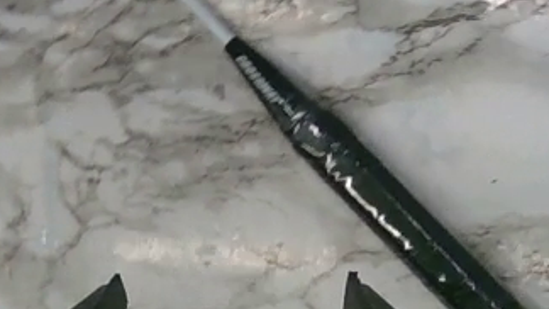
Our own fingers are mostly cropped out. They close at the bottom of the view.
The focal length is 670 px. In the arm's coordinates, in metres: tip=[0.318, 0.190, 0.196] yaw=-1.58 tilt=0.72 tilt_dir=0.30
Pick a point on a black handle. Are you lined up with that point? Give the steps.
Black handle: at (393, 211)
Going straight down, the gripper lands at: (336, 191)
Gap right in the picture ≈ 0.025 m
Gap up in the picture ≈ -0.008 m
Picture right, in the arm's axes = (cos(yaw), sin(yaw)) = (cos(-1.58), sin(-1.58)) = (-0.009, -1.000)
Picture up, in the arm's axes = (-sin(yaw), cos(yaw)) = (1.000, -0.009)
Move = gap right * picture right + gap up * picture up = 0.025 * (-0.009, -1.000) + (-0.008) * (1.000, -0.009) = (-0.008, -0.025) m
Goal = tip + move = (0.318, 0.190) + (-0.008, -0.025) = (0.310, 0.165) m
Distance to move = sqrt((-0.008)^2 + (-0.025)^2) = 0.026 m
Lined up (within 0.02 m)? 0.026 >= 0.02, so no
